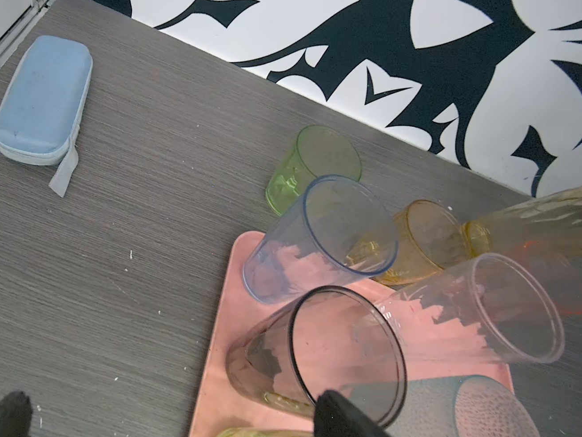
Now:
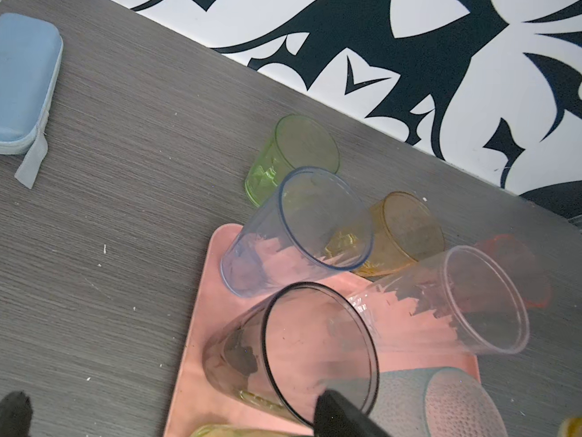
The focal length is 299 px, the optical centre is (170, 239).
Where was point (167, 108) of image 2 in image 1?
[189, 120]
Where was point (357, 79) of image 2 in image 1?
[377, 90]
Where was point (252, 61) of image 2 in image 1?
[271, 74]
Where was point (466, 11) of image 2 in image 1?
[489, 21]
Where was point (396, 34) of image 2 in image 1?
[416, 45]
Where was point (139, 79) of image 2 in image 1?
[162, 94]
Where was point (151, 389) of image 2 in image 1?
[176, 391]
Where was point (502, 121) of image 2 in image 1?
[531, 128]
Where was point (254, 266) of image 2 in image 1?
[277, 273]
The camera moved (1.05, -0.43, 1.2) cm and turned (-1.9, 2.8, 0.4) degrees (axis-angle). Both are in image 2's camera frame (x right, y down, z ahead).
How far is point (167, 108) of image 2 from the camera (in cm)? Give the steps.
Same point in image 1: (189, 120)
Lens distortion: small, but non-square pixels can throw off triangulation
Depth by eye ≈ 42.0 cm
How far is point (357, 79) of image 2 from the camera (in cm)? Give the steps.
Same point in image 1: (377, 90)
Lens distortion: small, but non-square pixels can throw off triangulation
Depth by eye ≈ 51.6 cm
